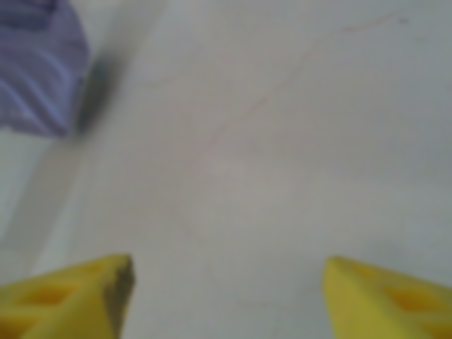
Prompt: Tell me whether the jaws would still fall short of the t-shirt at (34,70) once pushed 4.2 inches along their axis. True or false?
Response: True

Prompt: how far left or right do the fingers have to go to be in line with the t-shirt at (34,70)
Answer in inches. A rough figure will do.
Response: That's 8 inches left.

